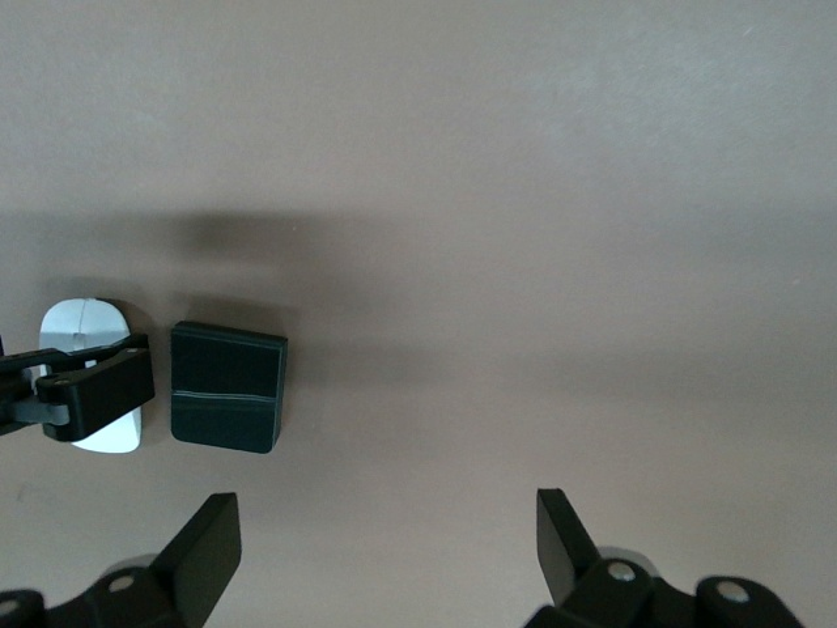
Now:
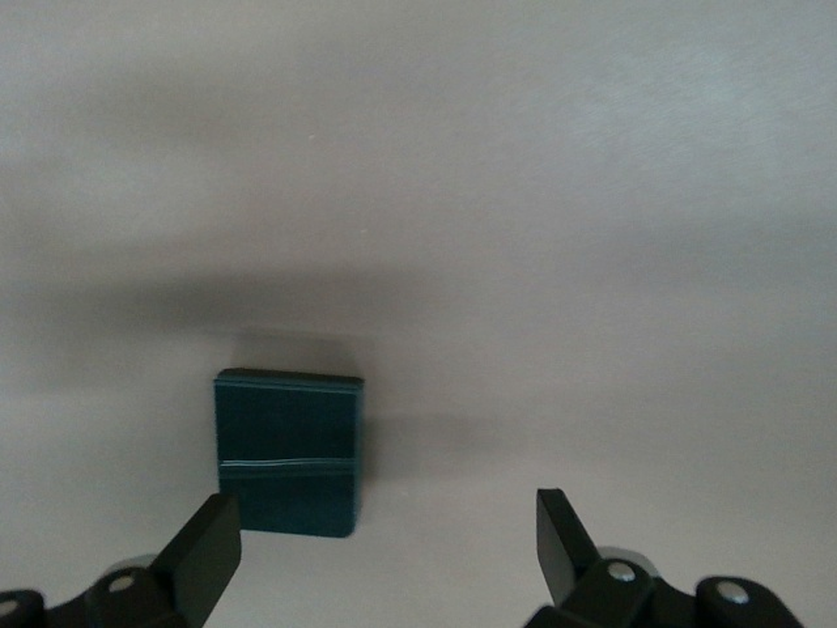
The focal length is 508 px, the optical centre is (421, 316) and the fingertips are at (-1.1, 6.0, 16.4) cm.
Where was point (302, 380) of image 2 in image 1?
[240, 335]
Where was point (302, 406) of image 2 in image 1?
[239, 355]
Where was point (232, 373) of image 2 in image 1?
[185, 325]
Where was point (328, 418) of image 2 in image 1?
[258, 365]
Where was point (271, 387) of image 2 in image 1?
[215, 339]
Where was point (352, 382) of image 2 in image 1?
[278, 340]
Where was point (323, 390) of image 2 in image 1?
[256, 345]
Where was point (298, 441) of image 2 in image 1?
[234, 381]
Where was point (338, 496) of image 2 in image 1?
[261, 424]
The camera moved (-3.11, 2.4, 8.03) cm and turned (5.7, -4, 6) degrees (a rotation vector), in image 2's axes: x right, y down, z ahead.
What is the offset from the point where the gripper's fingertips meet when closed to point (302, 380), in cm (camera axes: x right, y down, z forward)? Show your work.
Same point in image 1: (240, 335)
Lens distortion: small
With the camera's turn undone = (240, 335) rotated by (-5.7, 4, -6) degrees = (283, 402)
Disparity in y = 402 - 380 = 22 px
Pixels from centre = 402 - 316 = 86 px
Depth = (focal length * move down - pixels from centre * move ahead) / disparity = (508 * 2.4 - 86 * 8.03) / 22 = (1219.2 - 690.58) / 22 = 528.62 / 22 = 24.0 cm
Right of the camera = (x - centre x) * depth / focal length = (302 - 421) * 24.0 / 508 = -5.6 cm
Down from the camera = (y - centre y) * depth / focal length = (380 - 316) * 24.0 / 508 = 3.0 cm
From the fingertips = (right, down, depth) - fingertips = (-5.6, 3.0, 24.0) - (-1.1, 6.0, 16.4) = (-4.5, -3.0, 7.6) cm
Would closing now pinch that exact spot? no
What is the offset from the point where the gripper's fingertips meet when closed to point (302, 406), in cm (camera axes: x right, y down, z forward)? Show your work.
Same point in image 1: (239, 355)
Lens distortion: small
With the camera's turn undone = (239, 355) rotated by (-5.7, 4, -6) degrees = (283, 422)
Disparity in x = 283 - 302 = -19 px
Pixels from centre = 283 - 421 = -138 px
Depth = (focal length * move right - pixels from centre * move ahead) / disparity = (508 * (-3.11) - (-138) * 8.03) / (-19) = (-1579.88 - (-1108.14)) / (-19) = -471.74 / (-19) = 24.8 cm
Right of the camera = (x - centre x) * depth / focal length = (302 - 421) * 24.8 / 508 = -5.8 cm
Down from the camera = (y - centre y) * depth / focal length = (406 - 316) * 24.8 / 508 = 4.4 cm
From the fingertips = (right, down, depth) - fingertips = (-5.8, 4.4, 24.8) - (-1.1, 6.0, 16.4) = (-4.7, -1.6, 8.4) cm
Would closing now pinch that exact spot? no
